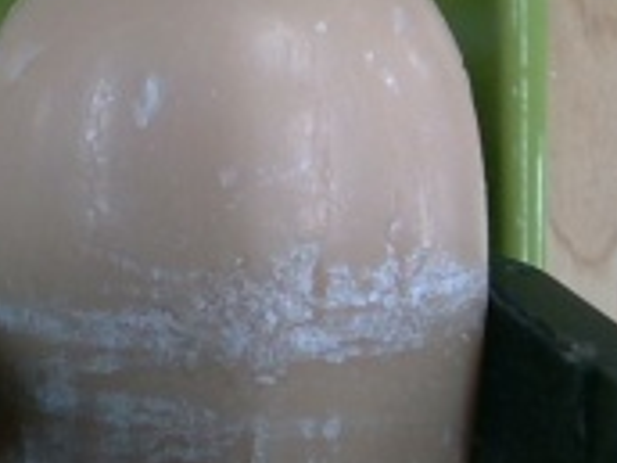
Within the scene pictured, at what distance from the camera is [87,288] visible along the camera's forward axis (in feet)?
0.210

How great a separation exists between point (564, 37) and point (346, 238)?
9.7 centimetres

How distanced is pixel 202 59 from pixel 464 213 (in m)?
0.028

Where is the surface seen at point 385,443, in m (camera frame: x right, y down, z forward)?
(0.007, 0.019, 0.071)

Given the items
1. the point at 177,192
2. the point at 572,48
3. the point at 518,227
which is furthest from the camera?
the point at 572,48

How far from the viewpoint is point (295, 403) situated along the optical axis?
0.066m

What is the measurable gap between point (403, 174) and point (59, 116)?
0.030 metres

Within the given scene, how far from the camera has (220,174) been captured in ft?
0.209

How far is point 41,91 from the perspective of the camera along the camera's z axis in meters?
0.065

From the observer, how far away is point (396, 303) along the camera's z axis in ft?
0.228

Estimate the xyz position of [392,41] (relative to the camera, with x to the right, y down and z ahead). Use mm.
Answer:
(7, -16, 70)

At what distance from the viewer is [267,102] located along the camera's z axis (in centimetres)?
6.4

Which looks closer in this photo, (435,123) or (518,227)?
(435,123)

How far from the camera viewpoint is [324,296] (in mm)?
66

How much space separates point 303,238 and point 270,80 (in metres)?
0.013

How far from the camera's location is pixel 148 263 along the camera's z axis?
2.50 inches

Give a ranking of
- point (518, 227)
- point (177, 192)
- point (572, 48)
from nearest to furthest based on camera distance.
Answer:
point (177, 192) < point (518, 227) < point (572, 48)

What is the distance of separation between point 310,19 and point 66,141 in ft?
0.075

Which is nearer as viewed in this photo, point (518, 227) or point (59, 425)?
point (59, 425)

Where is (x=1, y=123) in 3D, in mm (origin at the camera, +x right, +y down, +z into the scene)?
(-27, -10, 67)

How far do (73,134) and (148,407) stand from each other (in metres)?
0.024

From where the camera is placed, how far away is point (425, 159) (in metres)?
0.070

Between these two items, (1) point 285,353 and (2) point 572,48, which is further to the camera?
(2) point 572,48
